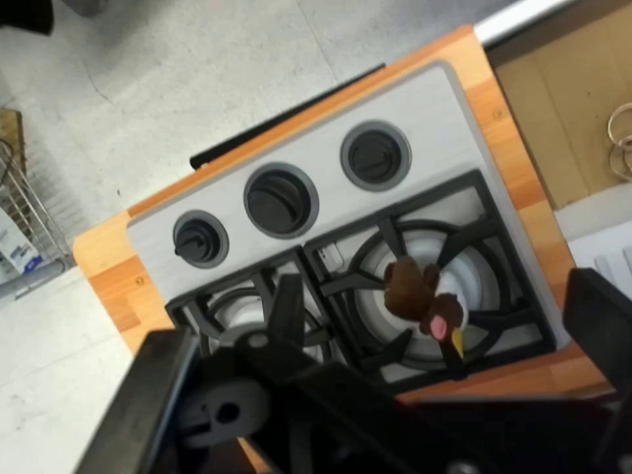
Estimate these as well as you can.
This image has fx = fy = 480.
Measure the brown soft toy located at [411, 293] to pixel [325, 156], straight line. -> Around 11.6 cm
delta depth pixel [176, 358] vs pixel [353, 422]? -> Around 2.6 cm
I'm checking: pixel [325, 156] further than 90 cm from the camera? -> Nope
Which object, the brown soft toy located at [411, 293] or pixel [305, 447], has more distance to the camera? -> The brown soft toy located at [411, 293]
How far from the camera would you say pixel [31, 134] is? -> Around 120.5 cm
Does pixel [536, 295] lie beyond 10 cm of the camera? -> Yep
Distance from pixel [536, 295] to pixel [176, 358]? -> Around 27.7 cm
